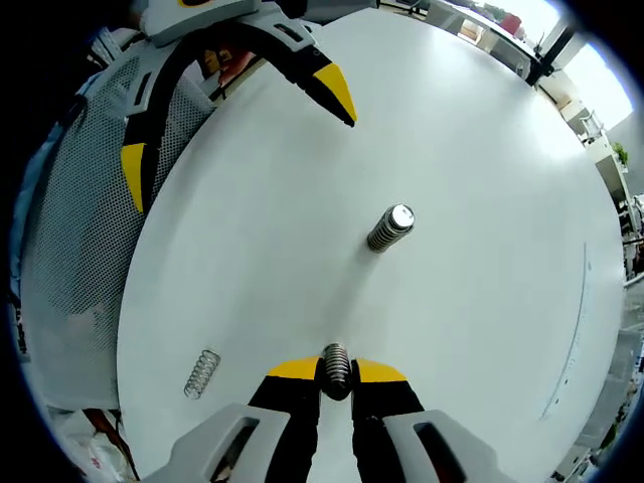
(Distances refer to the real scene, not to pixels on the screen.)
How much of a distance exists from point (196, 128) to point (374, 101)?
7.87 inches

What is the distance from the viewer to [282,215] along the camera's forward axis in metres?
0.16

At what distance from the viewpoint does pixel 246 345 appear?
142mm

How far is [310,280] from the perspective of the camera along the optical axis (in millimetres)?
150

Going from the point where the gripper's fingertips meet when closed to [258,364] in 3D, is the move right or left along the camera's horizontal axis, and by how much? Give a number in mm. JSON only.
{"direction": "left", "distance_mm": 59}

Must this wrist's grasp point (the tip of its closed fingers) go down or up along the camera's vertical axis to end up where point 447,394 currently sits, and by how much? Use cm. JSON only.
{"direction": "down", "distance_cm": 5.9}

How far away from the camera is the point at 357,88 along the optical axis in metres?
0.18

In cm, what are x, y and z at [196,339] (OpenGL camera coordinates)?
(-11.0, -6.8, -14.1)

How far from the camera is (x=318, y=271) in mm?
151

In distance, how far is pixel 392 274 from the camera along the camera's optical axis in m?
0.15

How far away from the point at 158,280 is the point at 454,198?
10.84 inches

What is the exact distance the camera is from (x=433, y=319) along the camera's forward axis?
0.483 ft

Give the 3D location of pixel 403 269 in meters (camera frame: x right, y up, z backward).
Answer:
(0.053, -0.009, -0.152)

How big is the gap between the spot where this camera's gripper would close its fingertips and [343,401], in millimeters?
52

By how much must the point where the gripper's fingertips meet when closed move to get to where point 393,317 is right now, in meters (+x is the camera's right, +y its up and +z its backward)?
(0.042, 0.017, -0.022)

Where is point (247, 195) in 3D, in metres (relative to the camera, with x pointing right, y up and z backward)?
(-0.068, 0.049, -0.158)

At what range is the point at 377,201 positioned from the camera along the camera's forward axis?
0.16 metres

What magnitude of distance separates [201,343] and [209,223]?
3.89 inches

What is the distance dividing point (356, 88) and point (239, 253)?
20.8cm

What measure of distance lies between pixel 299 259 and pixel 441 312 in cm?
11.7

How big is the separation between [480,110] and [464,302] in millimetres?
258

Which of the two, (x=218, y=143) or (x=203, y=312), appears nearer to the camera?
(x=203, y=312)

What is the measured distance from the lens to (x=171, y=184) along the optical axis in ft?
0.52
